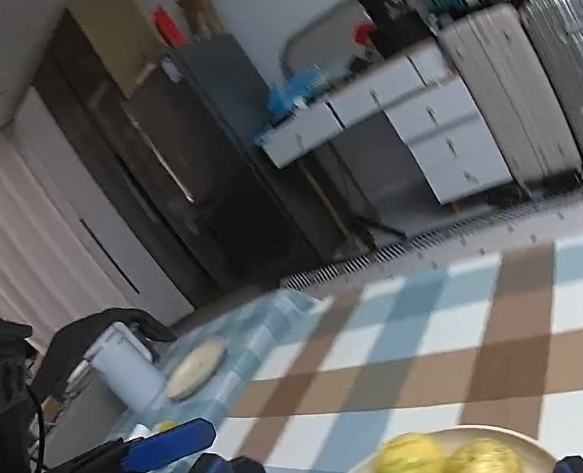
sensor-to-pixel 108,50 distance: 2.62 m
camera-to-pixel 290,254 distance: 2.64 m
front-most of pixel 409,182, pixel 346,424: pixel 346,424
which nearer pixel 148,45 vs pixel 469,188: pixel 469,188
pixel 547,98 depth estimate: 1.43 m
dist pixel 469,188 to pixel 409,182: 0.85 m
